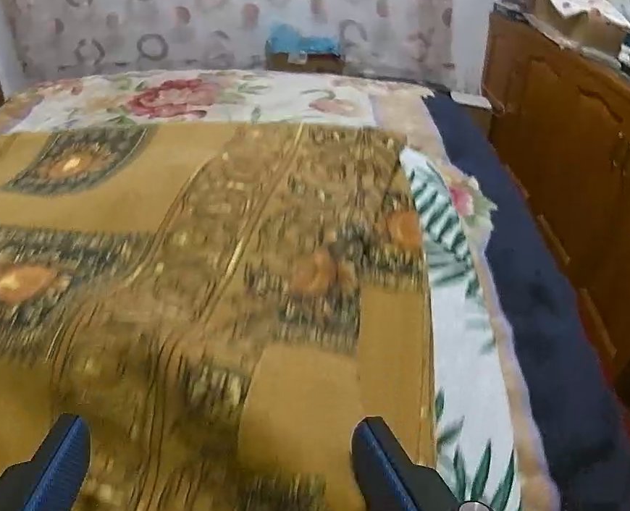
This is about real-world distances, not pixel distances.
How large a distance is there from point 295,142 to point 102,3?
2019 mm

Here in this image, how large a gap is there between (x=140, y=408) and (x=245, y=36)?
203.3cm

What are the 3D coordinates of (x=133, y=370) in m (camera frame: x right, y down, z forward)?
(-0.057, 0.036, 0.130)

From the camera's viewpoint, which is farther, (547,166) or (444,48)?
(444,48)

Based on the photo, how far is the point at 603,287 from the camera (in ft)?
3.654

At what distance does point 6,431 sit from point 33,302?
5.7 centimetres

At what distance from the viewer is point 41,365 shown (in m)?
0.132

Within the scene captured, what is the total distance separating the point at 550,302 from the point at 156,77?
1.283 metres

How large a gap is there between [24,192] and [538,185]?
169.3 cm

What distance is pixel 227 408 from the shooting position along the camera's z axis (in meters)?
0.121

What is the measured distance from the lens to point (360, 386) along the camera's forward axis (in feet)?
0.511

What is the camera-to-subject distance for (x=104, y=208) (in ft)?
0.731

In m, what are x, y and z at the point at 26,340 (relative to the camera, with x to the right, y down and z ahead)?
(-0.106, 0.030, 0.139)

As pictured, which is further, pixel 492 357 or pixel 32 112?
pixel 32 112

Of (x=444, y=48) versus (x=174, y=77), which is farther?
(x=444, y=48)

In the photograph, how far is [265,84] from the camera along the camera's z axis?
1266 millimetres

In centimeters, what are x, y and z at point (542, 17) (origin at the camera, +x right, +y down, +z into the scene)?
(91.8, -91.7, 138.9)

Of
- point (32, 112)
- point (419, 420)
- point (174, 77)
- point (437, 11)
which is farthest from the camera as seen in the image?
point (437, 11)

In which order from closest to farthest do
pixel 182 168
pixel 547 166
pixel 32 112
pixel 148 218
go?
1. pixel 148 218
2. pixel 182 168
3. pixel 32 112
4. pixel 547 166

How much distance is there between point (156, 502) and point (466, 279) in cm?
17.3

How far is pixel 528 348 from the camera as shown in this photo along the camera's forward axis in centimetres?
52.9

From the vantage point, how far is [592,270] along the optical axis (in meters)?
1.177

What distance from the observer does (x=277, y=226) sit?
0.205m
